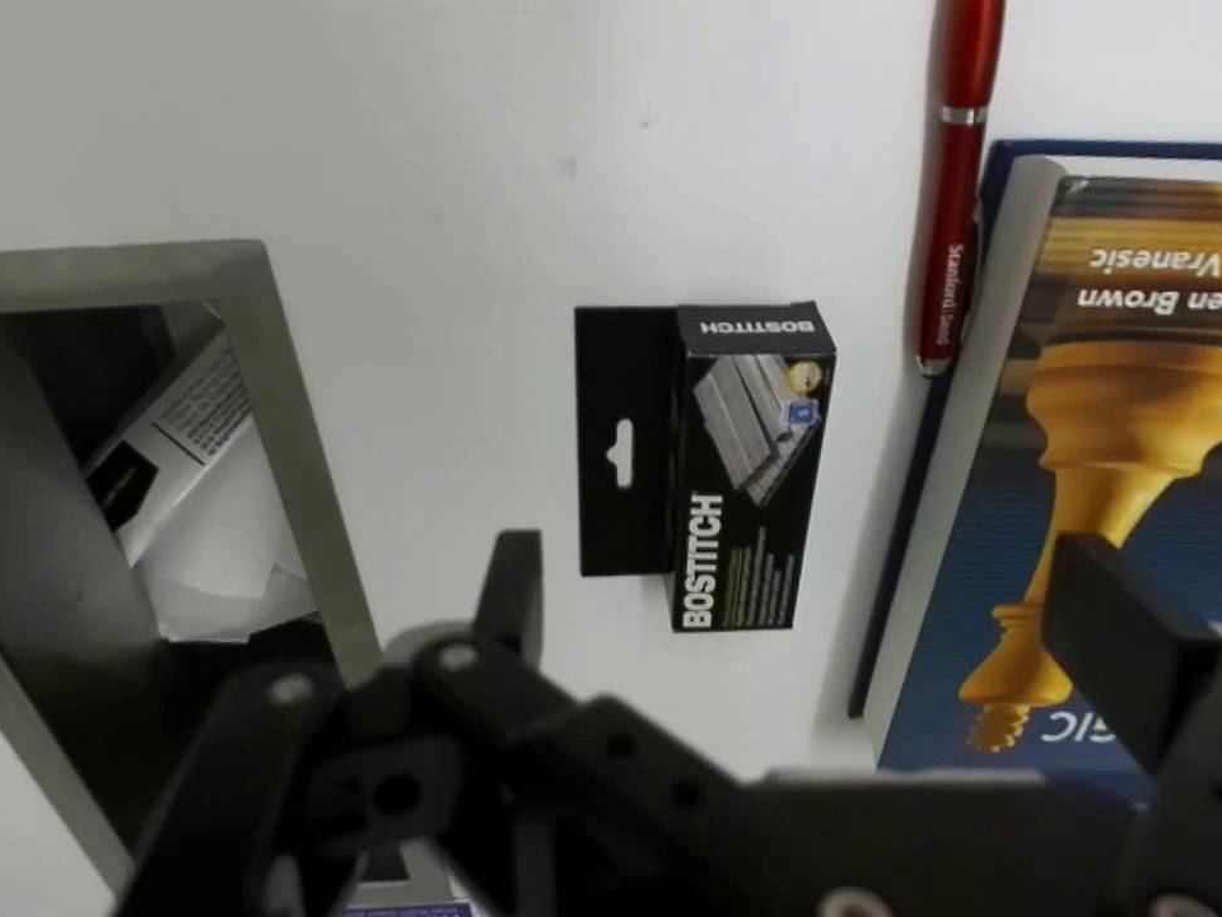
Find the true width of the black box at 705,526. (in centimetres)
7.8cm
